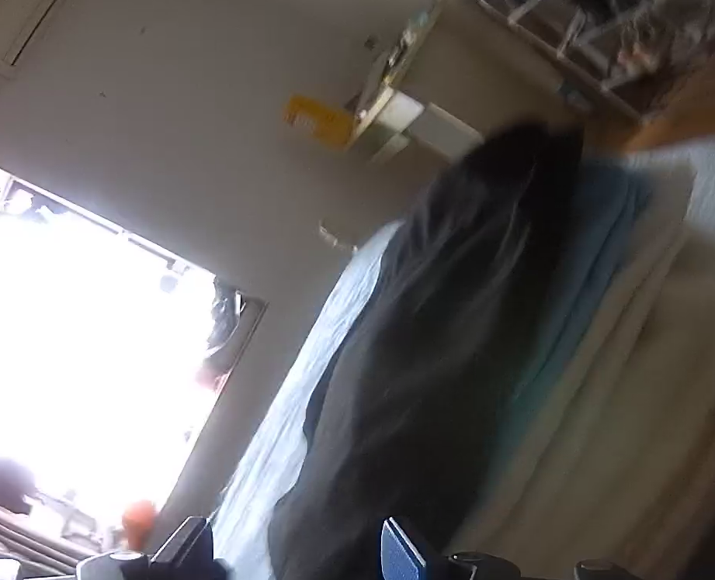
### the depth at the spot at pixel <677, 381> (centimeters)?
approx. 23.7 centimeters

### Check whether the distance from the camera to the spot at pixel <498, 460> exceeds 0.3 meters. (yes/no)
no

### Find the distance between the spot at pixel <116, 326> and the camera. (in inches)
approx. 111.6 inches

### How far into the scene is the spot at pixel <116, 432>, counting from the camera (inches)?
approx. 111.5 inches

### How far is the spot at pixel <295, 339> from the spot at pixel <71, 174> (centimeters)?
approx. 121.4 centimeters

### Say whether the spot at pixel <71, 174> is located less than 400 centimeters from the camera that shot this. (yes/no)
yes

